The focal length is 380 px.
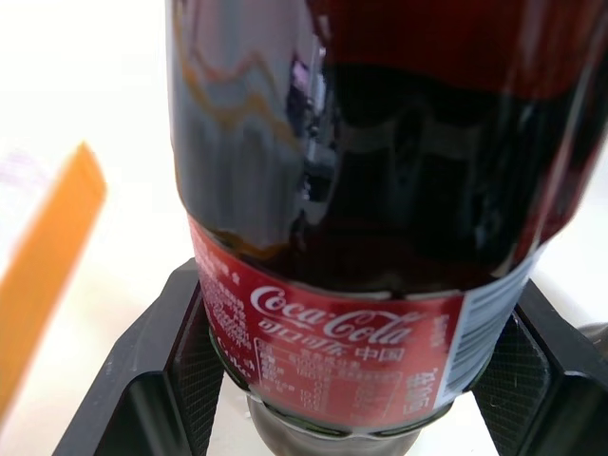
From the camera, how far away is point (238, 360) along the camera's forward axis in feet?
0.200

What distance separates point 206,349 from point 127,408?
17mm

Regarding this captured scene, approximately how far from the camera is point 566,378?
0.057 metres

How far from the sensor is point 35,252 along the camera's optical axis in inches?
5.65

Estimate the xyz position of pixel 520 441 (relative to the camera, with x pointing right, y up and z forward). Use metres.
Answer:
(0.038, -0.037, 0.064)

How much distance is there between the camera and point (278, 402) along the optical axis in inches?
2.41

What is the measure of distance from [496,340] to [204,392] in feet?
0.173

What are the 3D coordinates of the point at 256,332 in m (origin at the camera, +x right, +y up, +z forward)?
(-0.007, -0.015, 0.055)

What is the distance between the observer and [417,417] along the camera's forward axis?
61mm

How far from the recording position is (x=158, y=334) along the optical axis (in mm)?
63

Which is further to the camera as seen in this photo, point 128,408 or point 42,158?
point 42,158

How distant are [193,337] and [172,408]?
0.011m

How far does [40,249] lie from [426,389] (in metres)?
0.151

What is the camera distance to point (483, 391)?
7.5 centimetres

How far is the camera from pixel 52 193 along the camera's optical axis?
0.502ft

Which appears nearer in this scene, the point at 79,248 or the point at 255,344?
the point at 255,344

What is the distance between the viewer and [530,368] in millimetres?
62

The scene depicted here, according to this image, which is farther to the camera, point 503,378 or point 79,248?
point 79,248

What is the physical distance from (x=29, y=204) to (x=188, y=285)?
108 mm

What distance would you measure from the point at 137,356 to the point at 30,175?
0.119 metres

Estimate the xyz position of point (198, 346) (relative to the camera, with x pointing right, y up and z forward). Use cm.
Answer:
(-1.9, -2.1, 6.7)
